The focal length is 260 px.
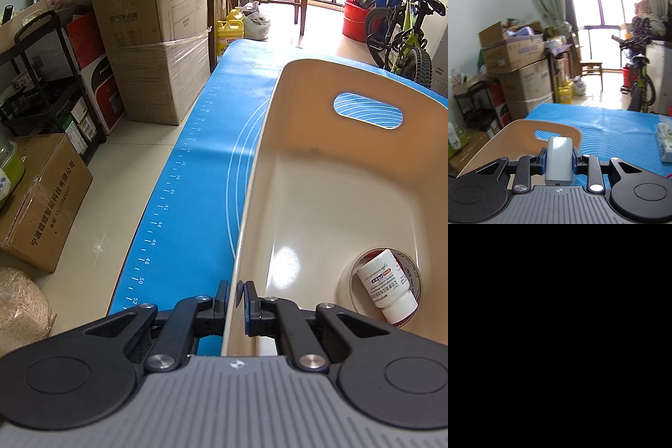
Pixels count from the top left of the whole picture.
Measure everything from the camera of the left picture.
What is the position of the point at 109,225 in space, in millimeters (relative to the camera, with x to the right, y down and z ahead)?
(-366, 6, 761)

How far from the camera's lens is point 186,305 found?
9.3 cm

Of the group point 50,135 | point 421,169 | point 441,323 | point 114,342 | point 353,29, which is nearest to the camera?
point 114,342

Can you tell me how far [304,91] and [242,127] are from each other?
105 millimetres

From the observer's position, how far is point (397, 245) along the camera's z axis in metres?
0.221

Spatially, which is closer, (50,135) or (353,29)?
(50,135)

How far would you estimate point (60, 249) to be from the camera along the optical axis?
716mm

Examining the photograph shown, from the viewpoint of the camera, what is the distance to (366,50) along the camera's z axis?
1.370 m

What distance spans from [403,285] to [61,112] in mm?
975

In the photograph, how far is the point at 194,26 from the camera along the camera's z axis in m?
0.754

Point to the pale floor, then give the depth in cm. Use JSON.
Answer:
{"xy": [107, 220], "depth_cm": 76.8}

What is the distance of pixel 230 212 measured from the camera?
25.3 centimetres

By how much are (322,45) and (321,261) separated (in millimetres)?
1783

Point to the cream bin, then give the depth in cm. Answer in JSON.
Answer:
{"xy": [368, 193], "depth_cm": 25.2}

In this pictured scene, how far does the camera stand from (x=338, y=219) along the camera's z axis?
24.0 cm

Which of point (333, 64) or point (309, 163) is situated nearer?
point (333, 64)

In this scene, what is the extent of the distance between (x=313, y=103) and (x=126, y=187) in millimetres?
736

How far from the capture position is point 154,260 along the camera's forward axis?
231 millimetres

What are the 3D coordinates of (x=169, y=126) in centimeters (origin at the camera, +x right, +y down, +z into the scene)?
(-22.0, -38.9, 96.1)
